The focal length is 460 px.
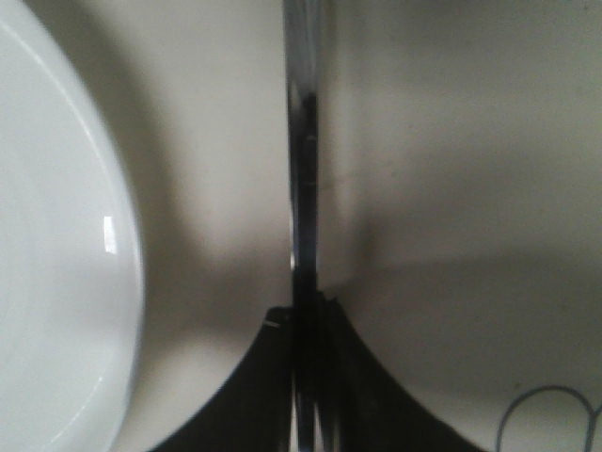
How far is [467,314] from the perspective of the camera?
0.411ft

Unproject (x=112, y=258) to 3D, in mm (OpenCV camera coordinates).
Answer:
(-49, 11, 122)

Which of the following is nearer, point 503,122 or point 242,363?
point 242,363

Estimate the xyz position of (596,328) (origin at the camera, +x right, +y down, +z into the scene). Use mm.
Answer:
(79, 30, 123)

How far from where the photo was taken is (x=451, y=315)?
0.126 metres

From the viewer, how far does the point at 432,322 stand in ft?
0.415

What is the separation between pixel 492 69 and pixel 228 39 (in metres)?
0.066

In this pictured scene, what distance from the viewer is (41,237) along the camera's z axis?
0.418ft

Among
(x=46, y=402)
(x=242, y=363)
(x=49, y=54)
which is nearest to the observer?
(x=242, y=363)

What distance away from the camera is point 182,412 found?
137mm

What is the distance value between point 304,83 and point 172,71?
3.4 cm

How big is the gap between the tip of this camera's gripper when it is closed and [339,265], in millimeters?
22

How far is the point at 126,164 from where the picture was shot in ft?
0.403

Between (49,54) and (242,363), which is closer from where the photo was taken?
(242,363)

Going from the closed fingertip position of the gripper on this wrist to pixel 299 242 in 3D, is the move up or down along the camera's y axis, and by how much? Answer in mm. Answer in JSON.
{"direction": "up", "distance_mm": 25}

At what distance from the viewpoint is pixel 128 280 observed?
0.122m

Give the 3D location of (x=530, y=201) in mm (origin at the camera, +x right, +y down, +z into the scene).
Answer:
(59, -4, 119)

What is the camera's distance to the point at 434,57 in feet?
0.375

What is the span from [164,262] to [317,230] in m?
0.043

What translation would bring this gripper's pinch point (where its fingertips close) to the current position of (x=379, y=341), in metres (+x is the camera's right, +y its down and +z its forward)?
(0.020, 0.003, 0.012)

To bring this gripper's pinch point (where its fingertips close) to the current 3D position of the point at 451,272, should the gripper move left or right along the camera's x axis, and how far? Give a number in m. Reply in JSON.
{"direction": "right", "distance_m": 0.038}

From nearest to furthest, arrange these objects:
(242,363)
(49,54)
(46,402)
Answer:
(242,363) → (49,54) → (46,402)

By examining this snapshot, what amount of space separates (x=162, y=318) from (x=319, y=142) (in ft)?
0.217

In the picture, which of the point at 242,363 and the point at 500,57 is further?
the point at 500,57

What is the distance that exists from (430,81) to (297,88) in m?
0.033

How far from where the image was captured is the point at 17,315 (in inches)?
5.21

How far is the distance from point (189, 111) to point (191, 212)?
0.027 meters
